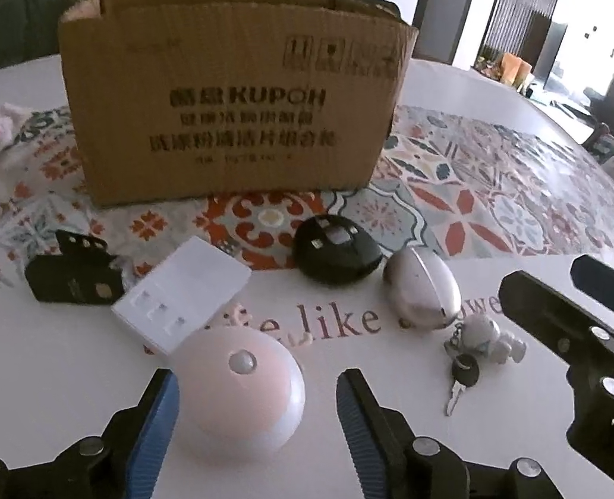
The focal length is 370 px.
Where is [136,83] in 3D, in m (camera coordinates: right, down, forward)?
(-0.099, -0.103, 0.188)

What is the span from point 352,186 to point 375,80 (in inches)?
3.96

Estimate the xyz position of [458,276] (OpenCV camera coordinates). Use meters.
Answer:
(0.123, 0.019, 0.277)

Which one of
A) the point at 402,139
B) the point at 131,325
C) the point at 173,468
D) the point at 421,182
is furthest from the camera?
the point at 402,139

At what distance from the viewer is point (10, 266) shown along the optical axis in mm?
202

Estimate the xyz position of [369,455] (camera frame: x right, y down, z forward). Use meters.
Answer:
(0.017, 0.050, 0.079)

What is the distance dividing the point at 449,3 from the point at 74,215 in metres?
3.768

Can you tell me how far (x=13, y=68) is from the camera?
1.580ft

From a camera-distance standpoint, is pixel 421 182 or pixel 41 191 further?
pixel 421 182

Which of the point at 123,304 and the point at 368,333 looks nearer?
the point at 123,304

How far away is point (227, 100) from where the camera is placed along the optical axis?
0.713ft

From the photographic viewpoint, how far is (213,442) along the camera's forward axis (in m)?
0.140

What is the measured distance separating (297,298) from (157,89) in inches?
6.28

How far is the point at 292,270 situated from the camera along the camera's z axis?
0.813 ft

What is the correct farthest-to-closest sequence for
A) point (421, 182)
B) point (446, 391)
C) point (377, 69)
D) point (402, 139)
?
point (402, 139)
point (421, 182)
point (377, 69)
point (446, 391)

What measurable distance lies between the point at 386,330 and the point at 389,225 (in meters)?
0.103

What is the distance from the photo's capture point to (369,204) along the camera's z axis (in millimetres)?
313

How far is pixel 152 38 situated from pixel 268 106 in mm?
88

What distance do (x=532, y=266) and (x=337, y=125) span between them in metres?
0.229

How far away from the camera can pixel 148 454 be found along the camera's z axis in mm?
66

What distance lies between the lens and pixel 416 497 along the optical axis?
0.200 ft

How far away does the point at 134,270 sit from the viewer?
8.29 inches

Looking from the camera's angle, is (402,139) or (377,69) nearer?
(377,69)
